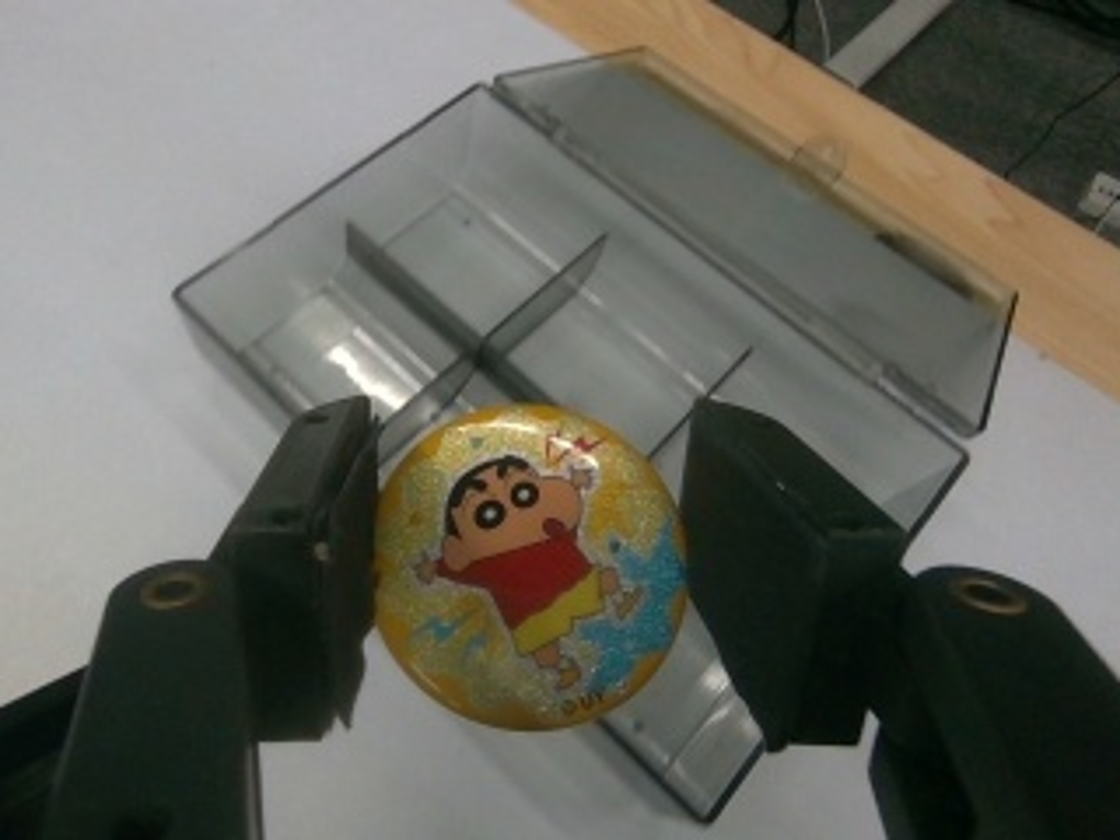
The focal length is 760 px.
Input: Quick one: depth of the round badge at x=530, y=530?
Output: 0.09 m
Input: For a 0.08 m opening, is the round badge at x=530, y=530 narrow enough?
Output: yes
